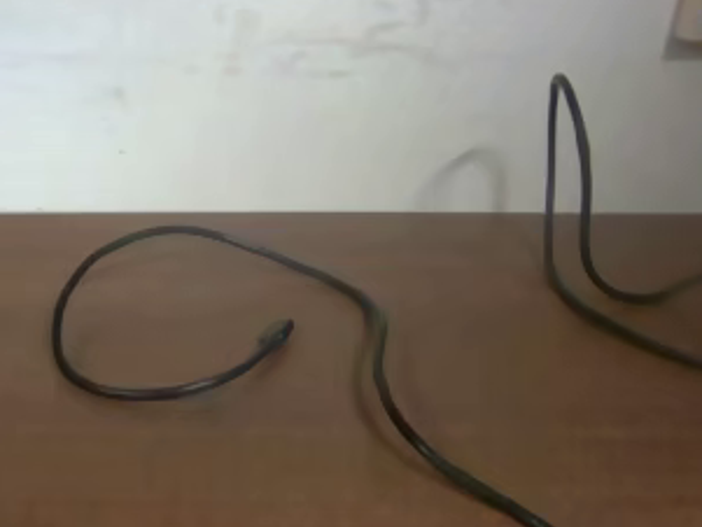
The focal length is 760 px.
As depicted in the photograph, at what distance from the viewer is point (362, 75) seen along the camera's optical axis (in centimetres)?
58.9

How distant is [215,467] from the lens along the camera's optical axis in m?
0.350

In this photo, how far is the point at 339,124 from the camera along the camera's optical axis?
60.4 centimetres

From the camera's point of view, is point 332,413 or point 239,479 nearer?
point 239,479

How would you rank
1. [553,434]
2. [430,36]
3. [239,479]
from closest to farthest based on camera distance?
[239,479] → [553,434] → [430,36]

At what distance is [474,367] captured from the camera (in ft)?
1.460

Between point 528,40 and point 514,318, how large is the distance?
223 mm

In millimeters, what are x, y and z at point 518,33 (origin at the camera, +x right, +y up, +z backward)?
(121, 168, -592)

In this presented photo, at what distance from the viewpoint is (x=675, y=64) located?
2.029 ft

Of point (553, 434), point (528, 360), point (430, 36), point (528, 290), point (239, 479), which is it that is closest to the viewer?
point (239, 479)

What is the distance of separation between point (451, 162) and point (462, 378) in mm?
244

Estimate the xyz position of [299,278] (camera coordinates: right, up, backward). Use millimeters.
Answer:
(-37, -11, -526)

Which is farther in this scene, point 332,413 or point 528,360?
point 528,360

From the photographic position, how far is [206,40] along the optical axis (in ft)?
1.844

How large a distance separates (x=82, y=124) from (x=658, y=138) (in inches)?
17.87

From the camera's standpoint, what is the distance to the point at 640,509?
1.154ft

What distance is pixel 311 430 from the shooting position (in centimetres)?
38.2

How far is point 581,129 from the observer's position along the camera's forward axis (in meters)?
0.632

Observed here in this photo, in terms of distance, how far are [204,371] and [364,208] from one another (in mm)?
261

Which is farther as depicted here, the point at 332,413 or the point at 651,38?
the point at 651,38

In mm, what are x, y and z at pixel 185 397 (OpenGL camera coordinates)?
(-89, -72, -397)

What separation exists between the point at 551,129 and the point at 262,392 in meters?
0.348
